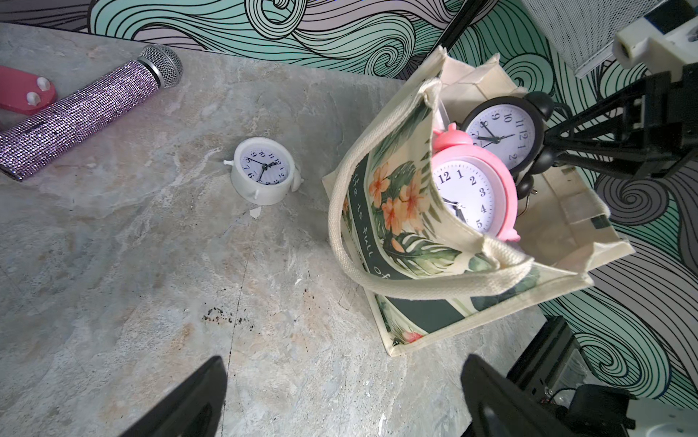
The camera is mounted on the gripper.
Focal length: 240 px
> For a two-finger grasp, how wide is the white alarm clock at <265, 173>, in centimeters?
9.3 cm.
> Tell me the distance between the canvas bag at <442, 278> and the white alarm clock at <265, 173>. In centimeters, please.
27.0 cm.
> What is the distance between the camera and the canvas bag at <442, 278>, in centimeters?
19.9 cm.
